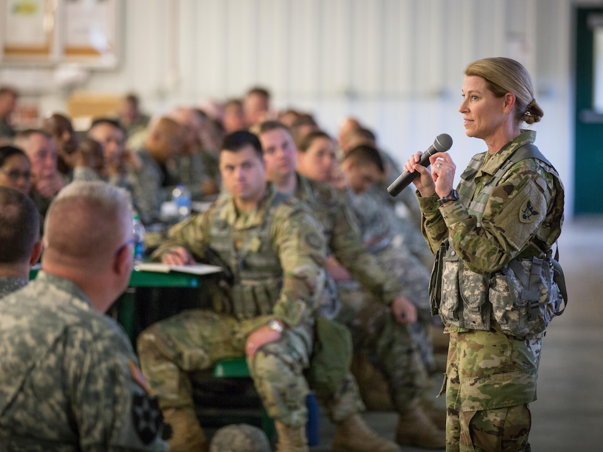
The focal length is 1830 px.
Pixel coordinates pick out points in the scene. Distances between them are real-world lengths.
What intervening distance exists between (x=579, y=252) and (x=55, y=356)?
1780cm

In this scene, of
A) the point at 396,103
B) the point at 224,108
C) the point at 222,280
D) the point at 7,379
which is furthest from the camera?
the point at 396,103

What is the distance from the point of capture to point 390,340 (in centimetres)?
878

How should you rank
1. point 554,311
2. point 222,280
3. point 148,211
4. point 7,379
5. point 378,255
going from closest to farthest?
point 7,379 < point 554,311 < point 222,280 < point 378,255 < point 148,211

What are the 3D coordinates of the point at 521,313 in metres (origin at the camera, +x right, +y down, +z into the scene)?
(0.61, 0.24, 5.10)

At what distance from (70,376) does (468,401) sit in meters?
1.92

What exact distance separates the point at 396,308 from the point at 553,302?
10.9ft

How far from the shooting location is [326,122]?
26486 millimetres

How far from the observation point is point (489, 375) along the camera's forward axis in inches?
203

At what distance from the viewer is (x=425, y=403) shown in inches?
341

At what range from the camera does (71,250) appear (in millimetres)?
3775

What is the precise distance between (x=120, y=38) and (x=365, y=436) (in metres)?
19.5

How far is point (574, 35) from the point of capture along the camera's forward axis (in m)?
26.9

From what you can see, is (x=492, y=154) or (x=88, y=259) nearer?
(x=88, y=259)

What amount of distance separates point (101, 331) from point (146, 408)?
178 millimetres

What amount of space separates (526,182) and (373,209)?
602 cm

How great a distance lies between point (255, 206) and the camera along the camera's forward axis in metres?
8.25

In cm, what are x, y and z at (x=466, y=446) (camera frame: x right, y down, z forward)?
(47, 63, 525)

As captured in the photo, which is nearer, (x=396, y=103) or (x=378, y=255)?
(x=378, y=255)

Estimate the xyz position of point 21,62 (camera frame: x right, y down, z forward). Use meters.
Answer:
(-4.10, -2.40, 26.84)

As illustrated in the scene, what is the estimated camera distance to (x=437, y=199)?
5.31 metres

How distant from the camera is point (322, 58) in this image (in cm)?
2635
